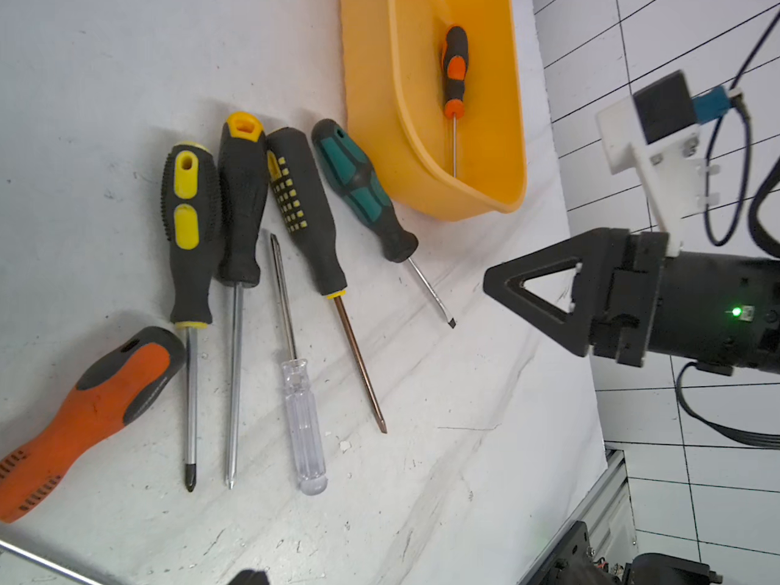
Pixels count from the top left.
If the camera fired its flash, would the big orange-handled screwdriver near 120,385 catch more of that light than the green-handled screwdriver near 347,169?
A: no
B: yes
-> B
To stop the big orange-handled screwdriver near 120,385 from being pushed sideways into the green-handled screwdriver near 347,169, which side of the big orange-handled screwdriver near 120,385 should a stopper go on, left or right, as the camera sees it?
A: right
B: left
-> A
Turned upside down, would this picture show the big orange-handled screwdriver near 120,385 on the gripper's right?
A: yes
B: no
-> A
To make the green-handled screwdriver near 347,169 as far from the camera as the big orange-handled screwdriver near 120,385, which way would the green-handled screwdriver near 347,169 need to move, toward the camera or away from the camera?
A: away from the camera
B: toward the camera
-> B
